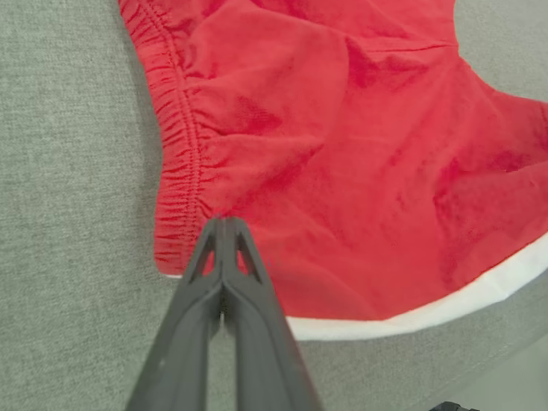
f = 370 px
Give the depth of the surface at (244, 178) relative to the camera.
Roughly 14 centimeters
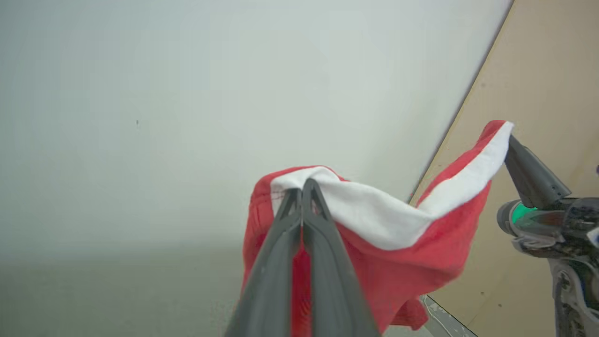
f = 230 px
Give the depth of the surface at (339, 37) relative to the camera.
Roughly 62 centimeters
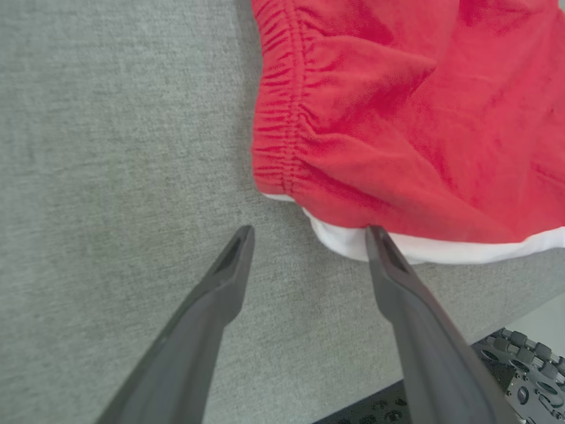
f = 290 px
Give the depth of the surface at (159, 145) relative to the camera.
Roughly 10 centimeters
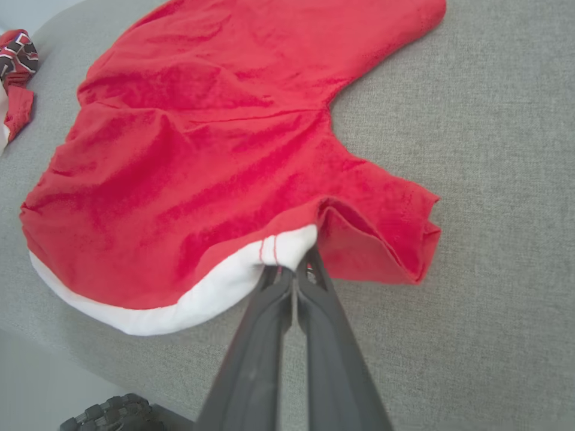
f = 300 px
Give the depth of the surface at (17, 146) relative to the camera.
Roughly 33 centimeters
